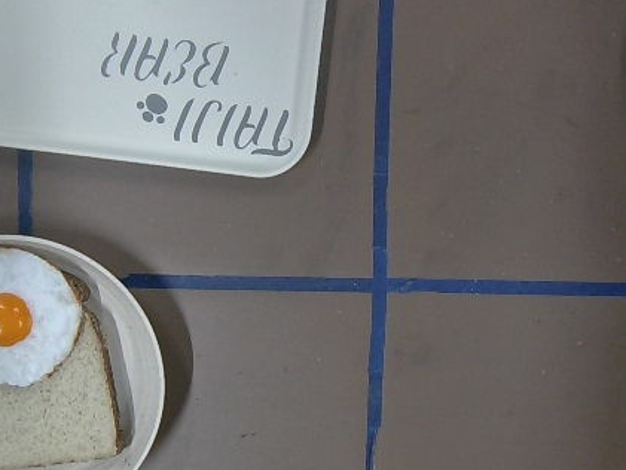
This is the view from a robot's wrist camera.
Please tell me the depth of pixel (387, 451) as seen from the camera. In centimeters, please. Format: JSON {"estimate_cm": 48.8}
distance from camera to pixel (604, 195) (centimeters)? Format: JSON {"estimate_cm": 47.4}
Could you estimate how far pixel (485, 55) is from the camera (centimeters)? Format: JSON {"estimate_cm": 47.1}
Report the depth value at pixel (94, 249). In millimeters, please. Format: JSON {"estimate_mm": 487}
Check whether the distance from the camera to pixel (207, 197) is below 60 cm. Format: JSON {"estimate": true}
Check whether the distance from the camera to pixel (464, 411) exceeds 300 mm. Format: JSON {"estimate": true}
